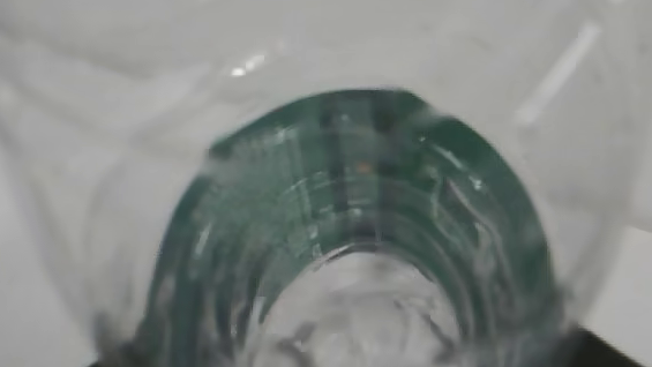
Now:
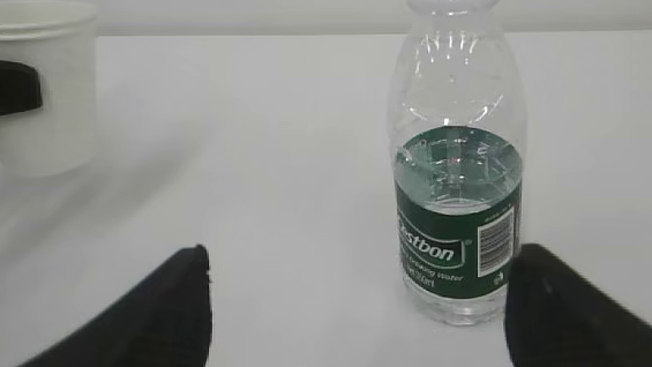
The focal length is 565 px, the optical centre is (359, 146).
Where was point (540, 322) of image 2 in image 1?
on the gripper
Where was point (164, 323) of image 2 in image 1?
on the gripper
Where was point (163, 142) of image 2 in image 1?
out of view
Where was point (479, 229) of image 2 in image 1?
out of view
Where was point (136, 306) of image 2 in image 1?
on the gripper
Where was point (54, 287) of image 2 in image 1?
out of view
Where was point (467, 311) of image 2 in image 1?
out of view
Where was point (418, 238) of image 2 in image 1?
out of view
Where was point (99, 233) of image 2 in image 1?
out of view
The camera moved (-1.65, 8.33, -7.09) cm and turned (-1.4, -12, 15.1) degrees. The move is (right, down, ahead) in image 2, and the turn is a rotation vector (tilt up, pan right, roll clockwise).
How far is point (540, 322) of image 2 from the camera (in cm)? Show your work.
Same point in image 1: it moves with the camera, so can't triangulate
Depth by eye: about 10.0 cm
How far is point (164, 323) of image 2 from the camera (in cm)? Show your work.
Same point in image 1: it moves with the camera, so can't triangulate
Depth by eye: about 9.5 cm
